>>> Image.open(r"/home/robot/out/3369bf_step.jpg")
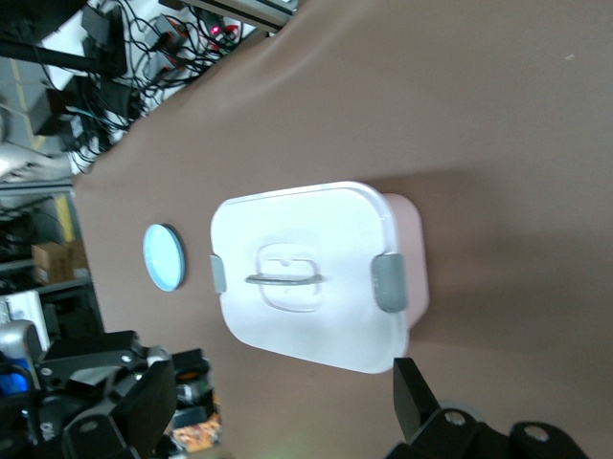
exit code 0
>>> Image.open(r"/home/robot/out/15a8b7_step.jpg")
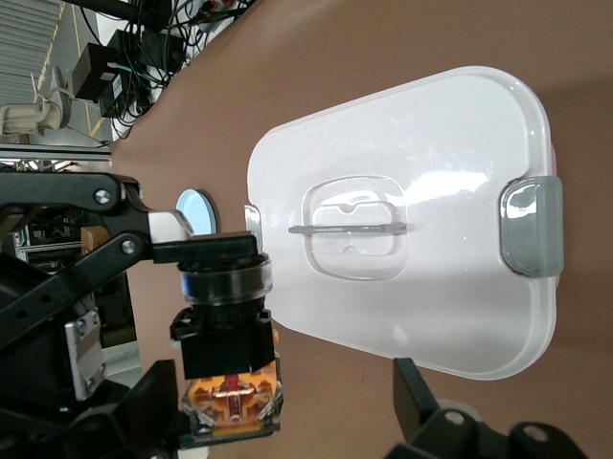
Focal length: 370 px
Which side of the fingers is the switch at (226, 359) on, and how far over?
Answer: Left by 1.8 centimeters
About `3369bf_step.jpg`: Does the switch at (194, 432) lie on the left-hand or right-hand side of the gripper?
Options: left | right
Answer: left
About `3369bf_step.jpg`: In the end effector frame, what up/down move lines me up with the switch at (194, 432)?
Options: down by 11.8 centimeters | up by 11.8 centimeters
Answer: down by 11.8 centimeters
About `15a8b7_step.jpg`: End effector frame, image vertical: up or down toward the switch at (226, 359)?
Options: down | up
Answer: up
